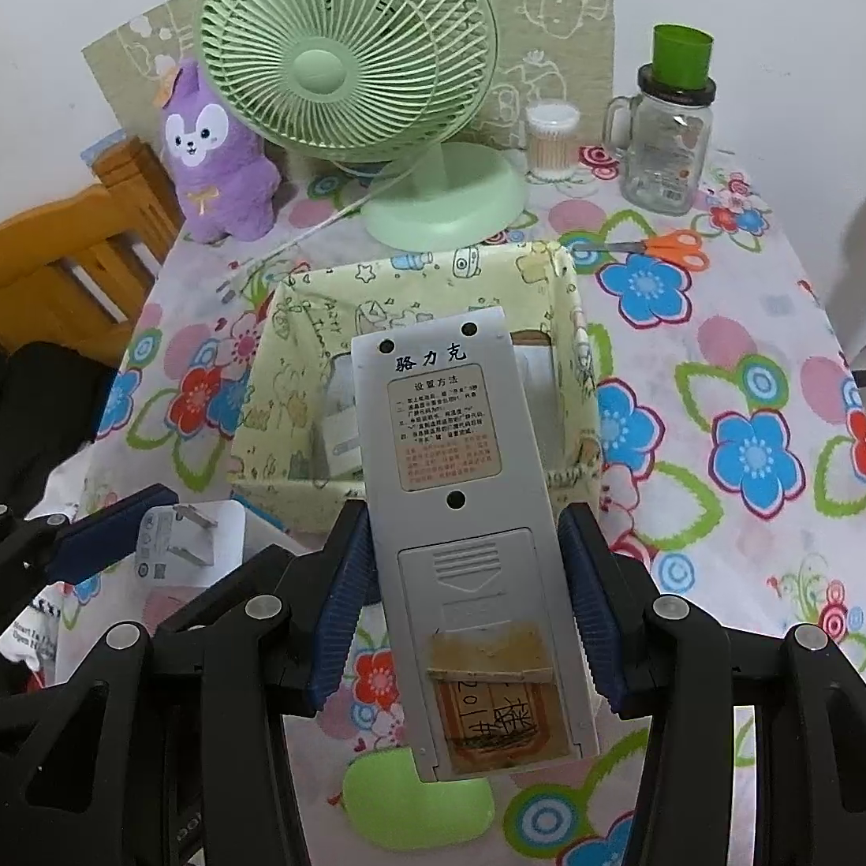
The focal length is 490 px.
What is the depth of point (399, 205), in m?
0.456
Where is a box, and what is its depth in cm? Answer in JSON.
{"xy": [550, 270], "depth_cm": 30.3}
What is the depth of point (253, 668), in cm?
6.1
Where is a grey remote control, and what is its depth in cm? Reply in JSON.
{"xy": [464, 483], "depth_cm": 11.5}
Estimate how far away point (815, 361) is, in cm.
33.6
